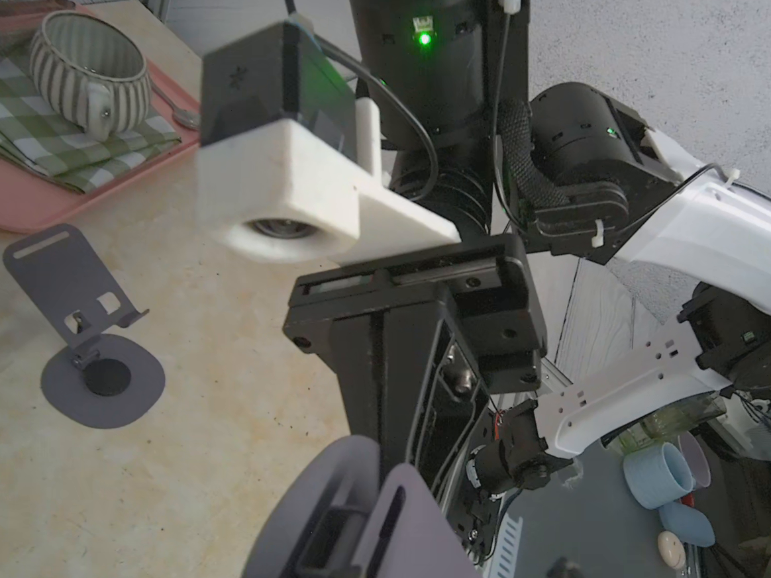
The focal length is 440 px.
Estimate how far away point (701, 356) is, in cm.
38.6
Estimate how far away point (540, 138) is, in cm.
21.6
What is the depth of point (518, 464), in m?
0.532
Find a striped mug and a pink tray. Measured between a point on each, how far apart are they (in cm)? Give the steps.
Striped mug: pixel (85, 59), depth ≈ 46.1 cm
Pink tray: pixel (6, 192), depth ≈ 41.1 cm
Gap in the image plane ≈ 14.6 cm
Depth gap = 46.1 - 41.1 = 5.0 cm
Total distance = √(gap in the image plane² + depth gap²) = √(14.6² + 5.0²) = 15.4 cm
